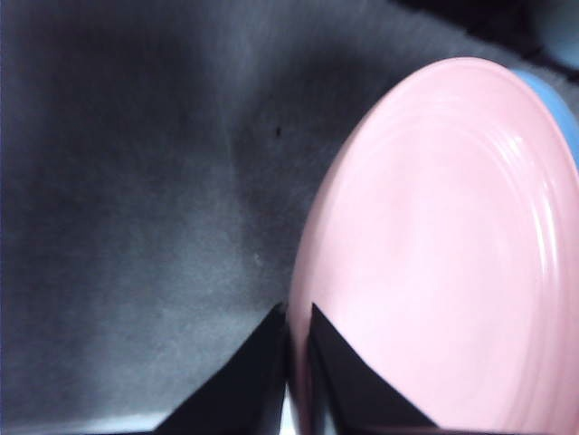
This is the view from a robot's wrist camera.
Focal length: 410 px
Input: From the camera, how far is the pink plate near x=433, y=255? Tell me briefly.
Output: 19.5 centimeters from the camera.
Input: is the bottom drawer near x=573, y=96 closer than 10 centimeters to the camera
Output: I can't find the bottom drawer in this picture.
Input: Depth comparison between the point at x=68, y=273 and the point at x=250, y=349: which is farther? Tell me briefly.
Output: Looks like the point at x=68, y=273.
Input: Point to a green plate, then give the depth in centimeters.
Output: No green plate in view, so I can't say.
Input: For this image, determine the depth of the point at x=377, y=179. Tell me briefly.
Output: The camera is 17.4 centimeters from the point at x=377, y=179.
